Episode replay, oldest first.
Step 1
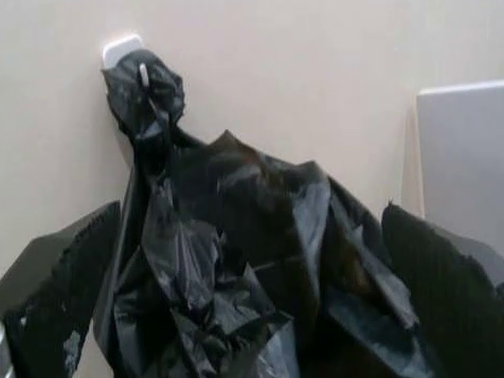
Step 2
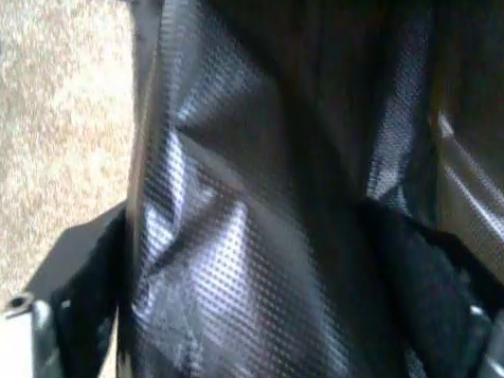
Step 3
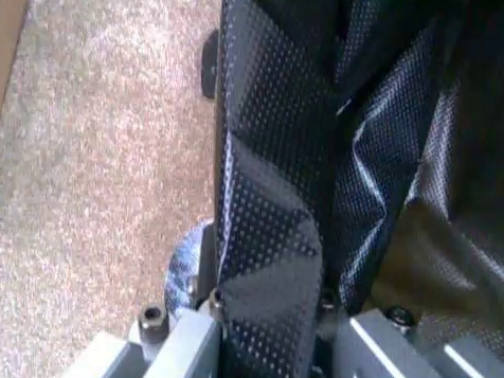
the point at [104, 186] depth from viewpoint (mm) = 310
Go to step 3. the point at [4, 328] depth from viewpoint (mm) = 263
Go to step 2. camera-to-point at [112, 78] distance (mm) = 367
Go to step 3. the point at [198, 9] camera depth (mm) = 370
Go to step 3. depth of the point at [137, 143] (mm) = 327
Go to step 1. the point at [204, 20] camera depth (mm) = 458
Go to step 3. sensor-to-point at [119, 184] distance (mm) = 315
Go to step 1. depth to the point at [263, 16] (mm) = 522
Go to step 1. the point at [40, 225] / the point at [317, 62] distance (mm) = 466
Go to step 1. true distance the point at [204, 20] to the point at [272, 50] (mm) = 122
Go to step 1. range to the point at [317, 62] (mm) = 604
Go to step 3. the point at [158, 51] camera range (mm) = 350
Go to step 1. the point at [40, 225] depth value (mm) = 337
